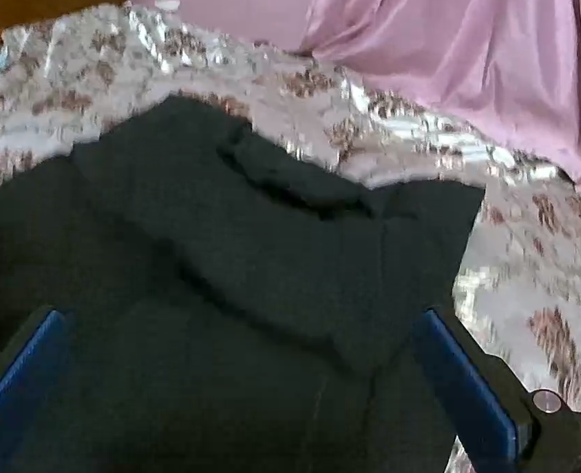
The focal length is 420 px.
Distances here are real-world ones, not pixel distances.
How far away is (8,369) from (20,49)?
48.06 inches

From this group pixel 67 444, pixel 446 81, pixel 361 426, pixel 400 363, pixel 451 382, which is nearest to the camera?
pixel 451 382

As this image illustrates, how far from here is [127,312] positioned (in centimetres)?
34.2

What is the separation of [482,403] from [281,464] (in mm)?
220

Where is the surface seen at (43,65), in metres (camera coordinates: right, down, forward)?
(-0.646, -0.444, 0.912)

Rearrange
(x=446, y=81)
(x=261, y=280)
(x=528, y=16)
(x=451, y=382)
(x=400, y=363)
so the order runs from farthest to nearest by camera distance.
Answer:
1. (x=446, y=81)
2. (x=528, y=16)
3. (x=261, y=280)
4. (x=400, y=363)
5. (x=451, y=382)

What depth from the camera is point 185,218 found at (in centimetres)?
43.4

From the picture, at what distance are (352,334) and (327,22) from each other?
111.1 cm

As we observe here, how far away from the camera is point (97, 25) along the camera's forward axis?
117.6 centimetres

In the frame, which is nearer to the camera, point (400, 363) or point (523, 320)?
point (400, 363)

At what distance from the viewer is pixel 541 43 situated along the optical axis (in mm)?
952

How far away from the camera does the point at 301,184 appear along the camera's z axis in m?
0.544

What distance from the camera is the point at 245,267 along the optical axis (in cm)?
39.4

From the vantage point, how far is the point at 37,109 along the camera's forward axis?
0.598 m

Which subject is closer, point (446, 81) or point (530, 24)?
point (530, 24)

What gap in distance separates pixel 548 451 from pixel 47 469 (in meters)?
0.285

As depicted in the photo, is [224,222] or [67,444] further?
[224,222]

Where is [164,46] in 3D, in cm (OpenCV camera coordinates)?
(-36.8, -56.2, 112.8)

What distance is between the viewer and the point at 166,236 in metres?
0.413

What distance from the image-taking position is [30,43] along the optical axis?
3.155 feet

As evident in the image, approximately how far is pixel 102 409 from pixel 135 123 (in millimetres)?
394

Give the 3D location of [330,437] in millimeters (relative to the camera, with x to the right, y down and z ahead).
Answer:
(31, 143, 277)

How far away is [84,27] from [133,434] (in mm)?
1312
